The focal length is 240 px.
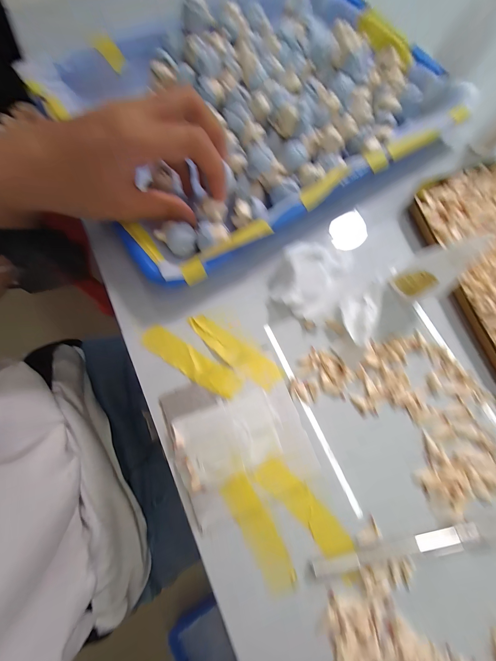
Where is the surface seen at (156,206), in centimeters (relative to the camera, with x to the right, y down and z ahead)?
(-6.7, -9.1, 17.6)

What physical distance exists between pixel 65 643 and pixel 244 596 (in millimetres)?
149

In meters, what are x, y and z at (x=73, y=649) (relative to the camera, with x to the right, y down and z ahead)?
(-0.131, 0.241, 0.184)

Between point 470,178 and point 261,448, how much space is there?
0.963 ft

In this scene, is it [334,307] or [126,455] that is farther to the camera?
[126,455]

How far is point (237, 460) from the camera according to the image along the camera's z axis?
0.164 metres

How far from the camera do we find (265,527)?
0.160 meters

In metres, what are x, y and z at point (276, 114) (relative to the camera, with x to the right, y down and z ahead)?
(0.024, -0.178, 0.197)

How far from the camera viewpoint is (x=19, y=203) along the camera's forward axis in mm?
156

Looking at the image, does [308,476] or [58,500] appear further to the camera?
[58,500]

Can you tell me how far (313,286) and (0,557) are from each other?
29.5cm

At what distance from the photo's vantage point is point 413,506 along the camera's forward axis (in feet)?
0.537

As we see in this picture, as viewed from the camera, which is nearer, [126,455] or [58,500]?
[58,500]

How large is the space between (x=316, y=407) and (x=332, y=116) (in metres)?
0.243

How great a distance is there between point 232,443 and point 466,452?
166 millimetres

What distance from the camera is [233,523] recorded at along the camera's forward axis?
160mm

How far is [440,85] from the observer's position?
0.221 meters

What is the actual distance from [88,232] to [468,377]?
308mm

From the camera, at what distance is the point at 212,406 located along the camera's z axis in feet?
0.566

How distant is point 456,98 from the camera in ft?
0.703

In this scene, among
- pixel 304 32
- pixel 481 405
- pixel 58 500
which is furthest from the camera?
pixel 304 32

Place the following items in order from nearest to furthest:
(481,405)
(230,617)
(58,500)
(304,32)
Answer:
(230,617), (481,405), (58,500), (304,32)

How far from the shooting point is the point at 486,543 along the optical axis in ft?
0.514
